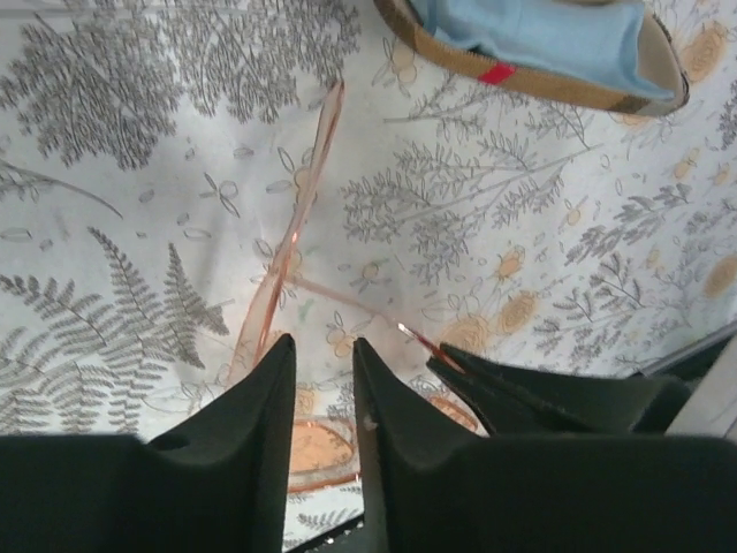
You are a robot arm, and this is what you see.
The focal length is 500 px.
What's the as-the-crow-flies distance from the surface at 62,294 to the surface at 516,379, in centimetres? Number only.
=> 17.6
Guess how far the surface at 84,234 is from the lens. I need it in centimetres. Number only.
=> 16.6
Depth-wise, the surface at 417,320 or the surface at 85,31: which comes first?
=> surface at 85,31
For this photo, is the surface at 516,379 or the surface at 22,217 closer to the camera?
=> surface at 22,217
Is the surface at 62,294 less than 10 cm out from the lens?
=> Nope
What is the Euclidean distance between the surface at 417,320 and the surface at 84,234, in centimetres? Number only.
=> 16.4
